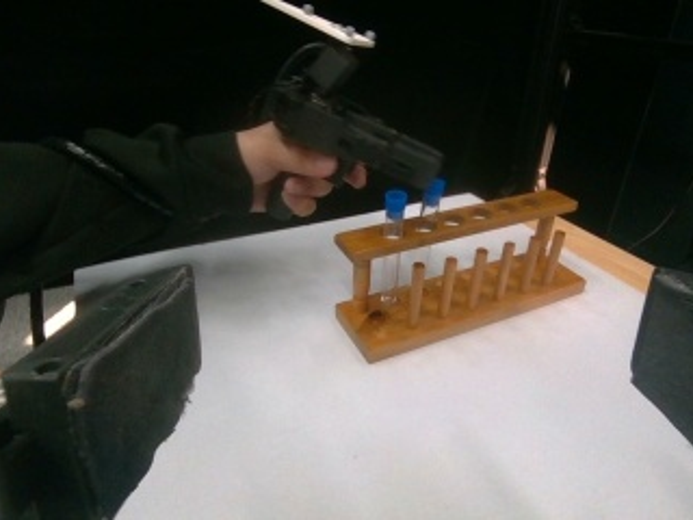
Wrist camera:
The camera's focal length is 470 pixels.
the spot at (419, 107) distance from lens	135 cm
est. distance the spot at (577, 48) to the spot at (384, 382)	132 cm
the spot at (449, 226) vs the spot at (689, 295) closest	the spot at (689, 295)
